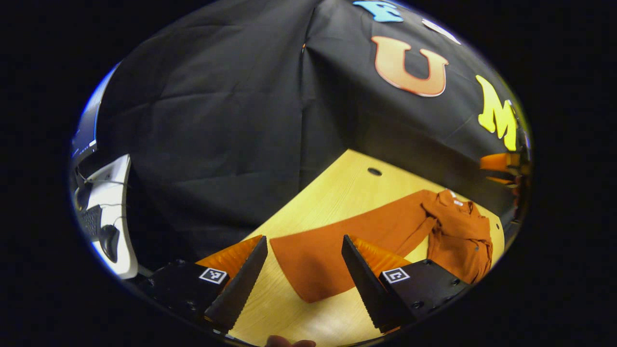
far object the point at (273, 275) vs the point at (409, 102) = point at (409, 102)
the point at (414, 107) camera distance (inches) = 15
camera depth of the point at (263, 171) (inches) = 23
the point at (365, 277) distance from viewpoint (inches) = 3
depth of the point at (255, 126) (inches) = 19
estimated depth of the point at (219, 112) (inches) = 16
